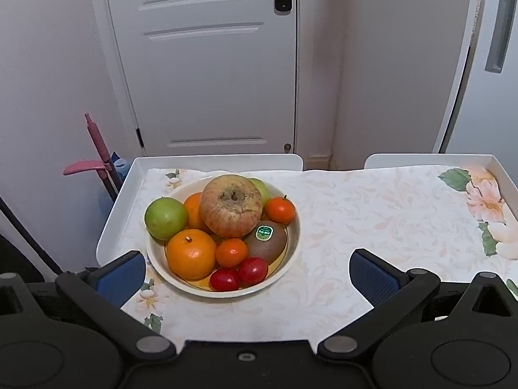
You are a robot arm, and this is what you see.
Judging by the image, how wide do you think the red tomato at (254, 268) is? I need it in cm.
3.4 cm.

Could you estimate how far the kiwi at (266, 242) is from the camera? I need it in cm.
36.4 cm.

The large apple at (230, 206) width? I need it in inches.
2.7 in.

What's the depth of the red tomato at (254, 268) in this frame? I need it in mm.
336 mm.

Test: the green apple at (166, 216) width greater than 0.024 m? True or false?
True.

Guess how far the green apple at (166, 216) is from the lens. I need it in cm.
36.8 cm.

